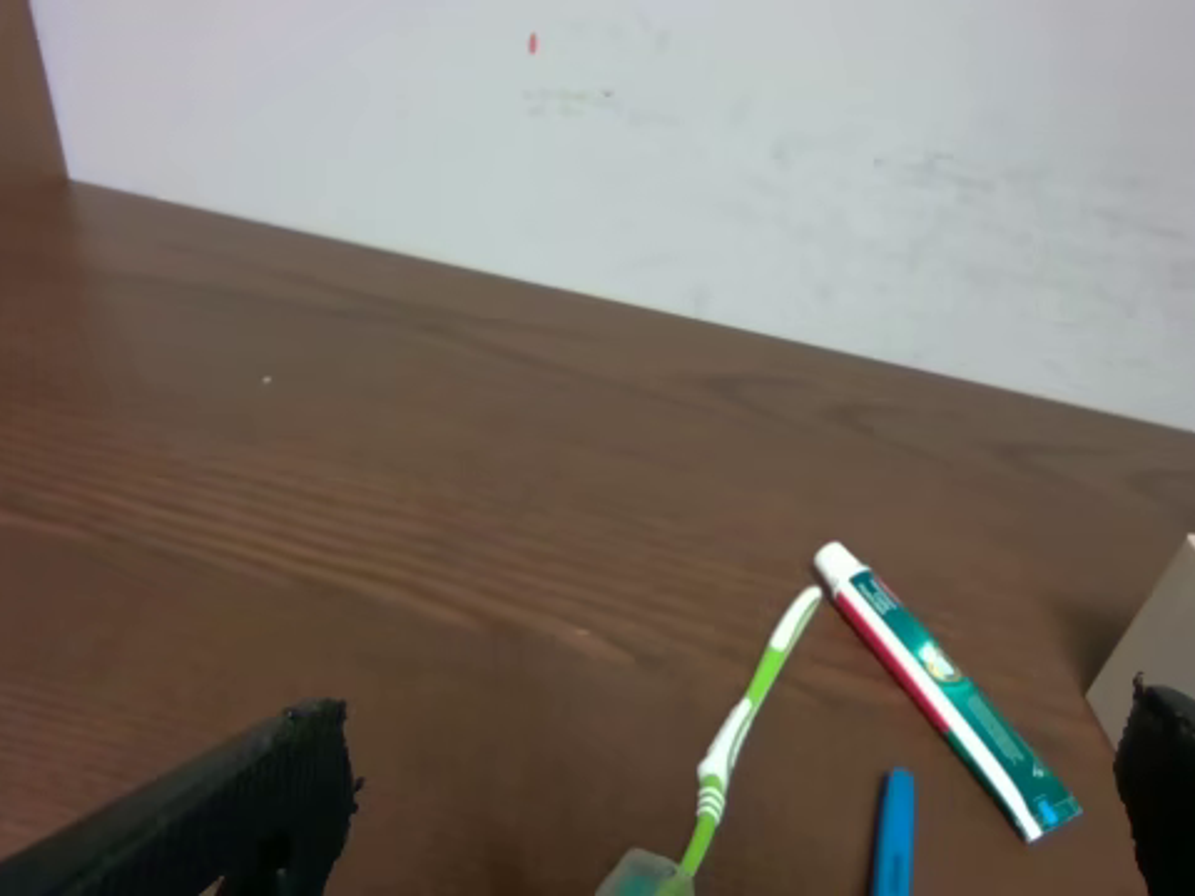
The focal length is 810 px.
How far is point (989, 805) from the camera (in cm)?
29.5
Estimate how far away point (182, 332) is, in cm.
46.6
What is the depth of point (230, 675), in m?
0.28
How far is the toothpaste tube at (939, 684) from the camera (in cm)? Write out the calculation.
Real span ≈ 14.3 cm
Opposite edges: (828, 546), (1055, 827)
Span in pixels = sqrt((1055 - 828)^2 + (827 - 546)^2) = 361 px
Distance from the camera = focal length * real span / span in pixels = 810 * 14.3 / 361 = 32.1 cm
